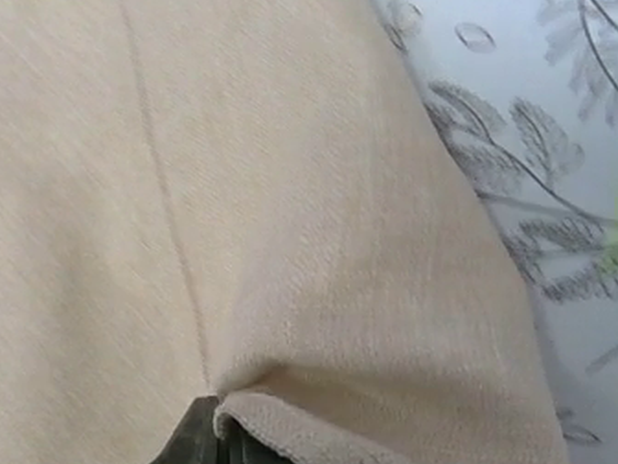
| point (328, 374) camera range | 13 centimeters |
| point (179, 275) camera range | 19 centimeters |
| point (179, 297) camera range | 19 centimeters |
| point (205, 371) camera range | 18 centimeters |
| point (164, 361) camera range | 19 centimeters |
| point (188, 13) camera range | 20 centimeters |
